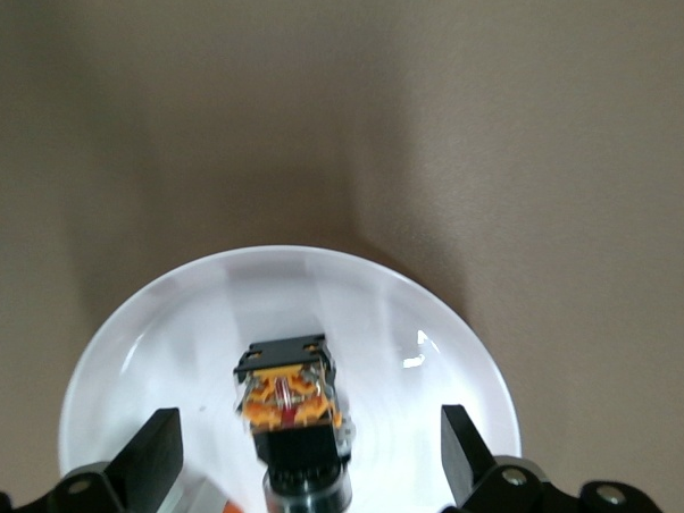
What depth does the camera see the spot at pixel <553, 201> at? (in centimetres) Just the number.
17.2
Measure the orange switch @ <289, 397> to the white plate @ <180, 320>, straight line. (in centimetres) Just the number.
5.7
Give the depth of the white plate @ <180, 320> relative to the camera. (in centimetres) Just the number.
17.9
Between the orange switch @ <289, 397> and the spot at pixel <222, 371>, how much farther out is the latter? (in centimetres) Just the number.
2.8
